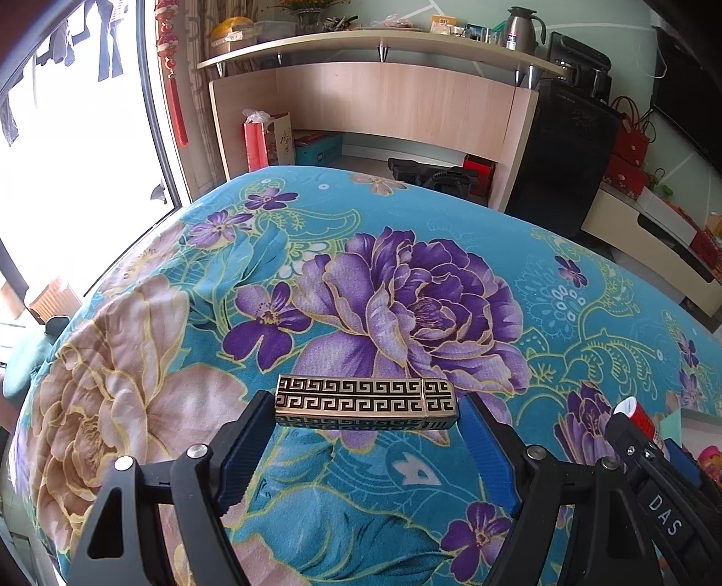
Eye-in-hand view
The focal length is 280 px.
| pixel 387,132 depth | 123.8cm |
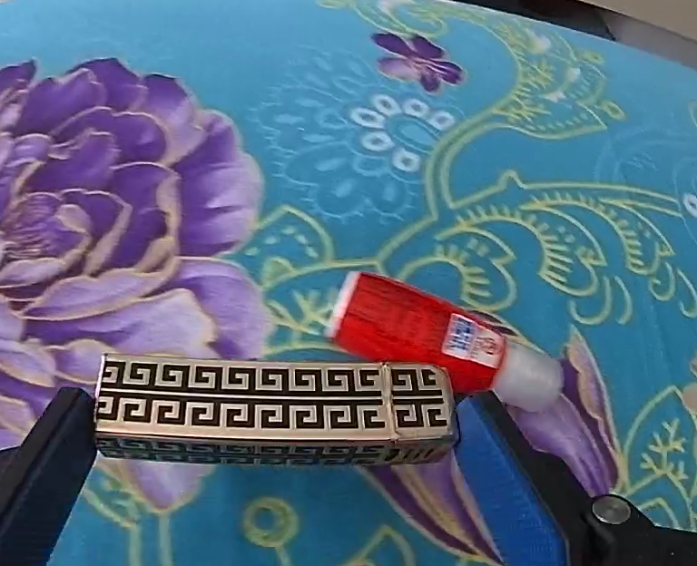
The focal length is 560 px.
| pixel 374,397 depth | 11.9cm |
